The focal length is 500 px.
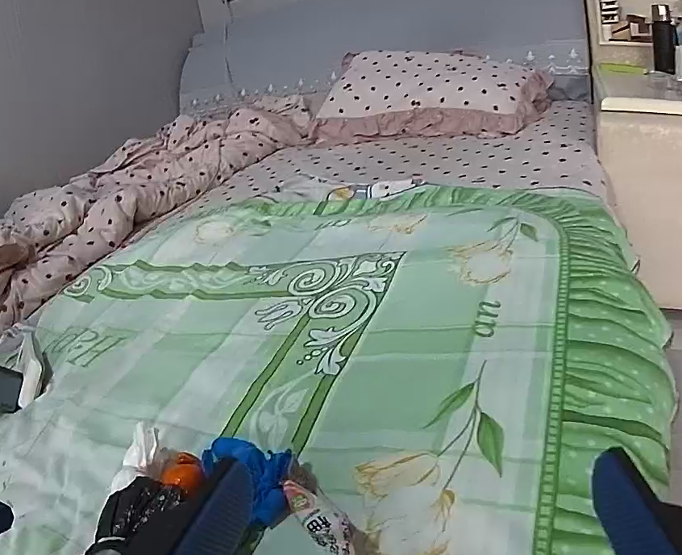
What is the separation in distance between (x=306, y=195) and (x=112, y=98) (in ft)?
5.098

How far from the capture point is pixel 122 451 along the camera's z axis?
478mm

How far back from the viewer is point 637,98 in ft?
3.211

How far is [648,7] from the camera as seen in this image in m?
1.478

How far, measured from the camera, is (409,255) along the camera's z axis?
67.1 centimetres

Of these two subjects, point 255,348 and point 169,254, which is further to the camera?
point 169,254

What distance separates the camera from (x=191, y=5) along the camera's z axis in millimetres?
2484

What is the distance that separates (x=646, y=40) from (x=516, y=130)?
810 mm

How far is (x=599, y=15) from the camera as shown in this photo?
156.3 cm

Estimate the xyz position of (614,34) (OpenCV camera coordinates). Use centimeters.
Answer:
(101.4, -99.2, 155.7)

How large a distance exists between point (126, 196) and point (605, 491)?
1430mm

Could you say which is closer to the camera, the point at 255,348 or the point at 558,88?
the point at 255,348

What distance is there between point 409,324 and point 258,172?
115.7cm

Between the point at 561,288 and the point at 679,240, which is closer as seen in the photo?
the point at 561,288

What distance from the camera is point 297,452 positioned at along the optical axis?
42.1cm

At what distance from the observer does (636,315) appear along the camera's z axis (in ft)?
1.483

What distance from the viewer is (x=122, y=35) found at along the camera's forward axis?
6.913ft

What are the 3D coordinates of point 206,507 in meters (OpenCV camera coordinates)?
(-0.030, 0.047, 0.095)

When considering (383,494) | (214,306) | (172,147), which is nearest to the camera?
(383,494)

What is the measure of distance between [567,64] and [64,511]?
192.0 cm

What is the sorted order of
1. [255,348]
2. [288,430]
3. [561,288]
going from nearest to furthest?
1. [288,430]
2. [561,288]
3. [255,348]

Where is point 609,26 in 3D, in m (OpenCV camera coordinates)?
(0.993, -1.026, 1.559)

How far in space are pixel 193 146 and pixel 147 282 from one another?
43.45 inches
